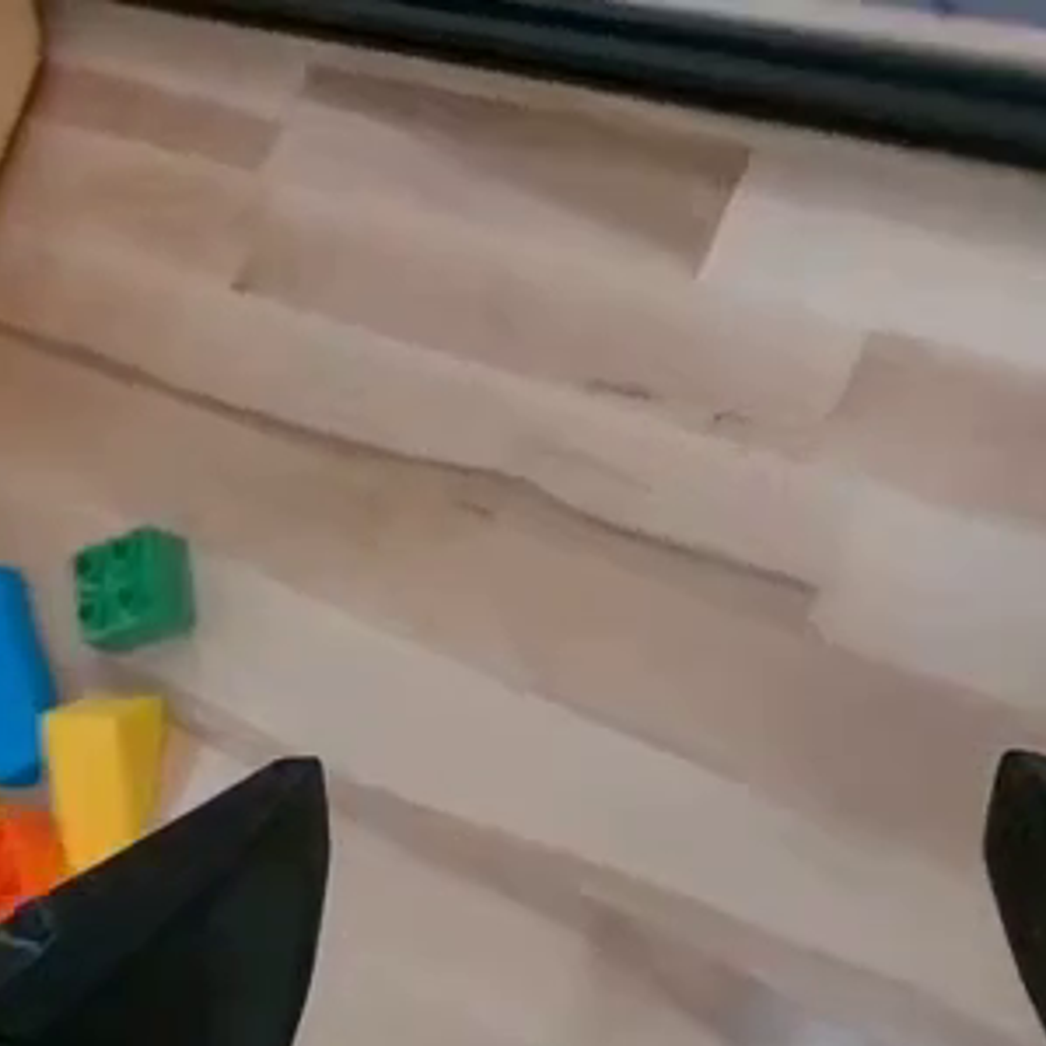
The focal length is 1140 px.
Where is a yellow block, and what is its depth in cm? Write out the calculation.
Location: (110, 729)
Edges: (54, 790), (158, 774)
Apparent span = sqrt((158 - 54)^2 + (790 - 774)^2) = 105 px
Physical span ≈ 3.3 cm
Depth = focal length * physical span / apparent span = 1140 * 3.3 / 105 = 35.8 cm
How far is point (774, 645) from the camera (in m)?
0.310
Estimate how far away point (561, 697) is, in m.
0.328
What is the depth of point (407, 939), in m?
0.329
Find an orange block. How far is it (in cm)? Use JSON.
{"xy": [1, 862], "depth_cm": 35.8}
